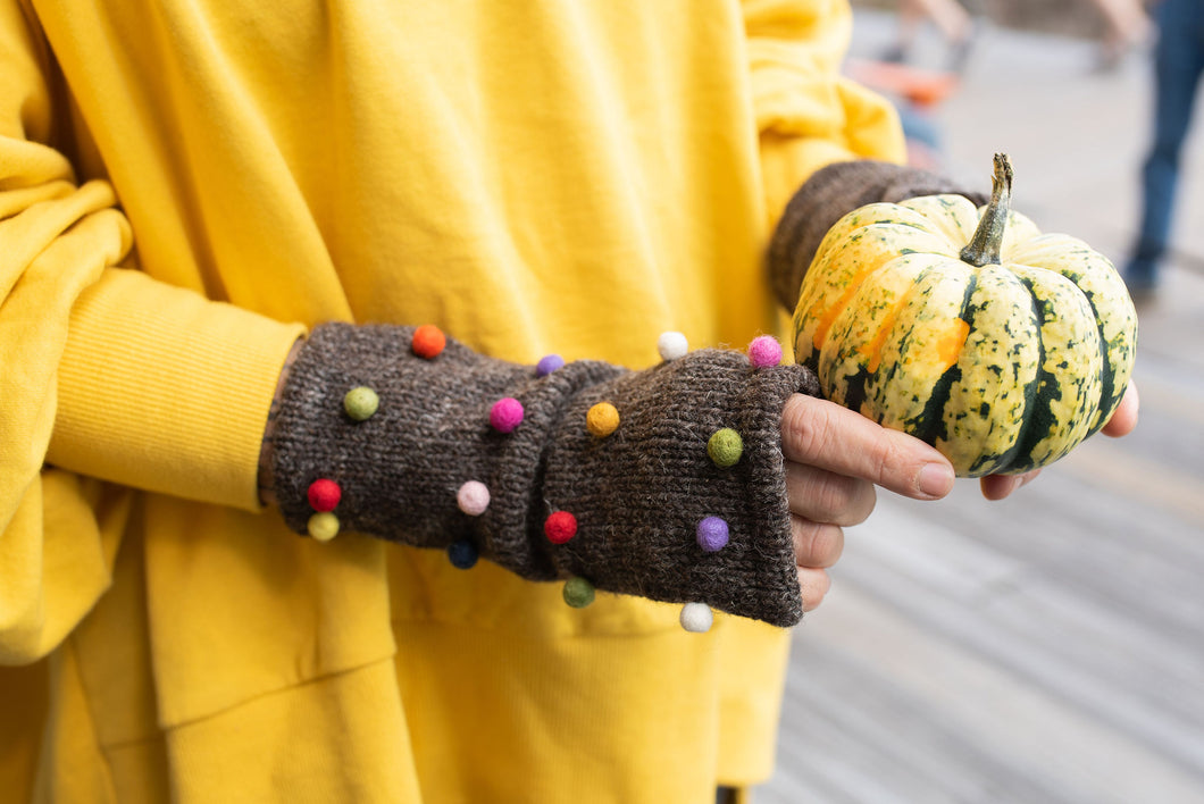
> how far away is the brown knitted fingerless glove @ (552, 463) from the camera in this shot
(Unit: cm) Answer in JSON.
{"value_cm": 53.4}
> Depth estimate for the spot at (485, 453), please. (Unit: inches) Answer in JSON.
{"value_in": 21.2}
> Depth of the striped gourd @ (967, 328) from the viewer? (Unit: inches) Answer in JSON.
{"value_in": 19.5}
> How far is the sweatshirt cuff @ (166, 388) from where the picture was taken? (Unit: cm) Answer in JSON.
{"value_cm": 53.2}
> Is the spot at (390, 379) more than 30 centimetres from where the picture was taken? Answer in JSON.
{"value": true}
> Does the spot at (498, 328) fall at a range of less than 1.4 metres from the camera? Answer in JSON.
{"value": true}
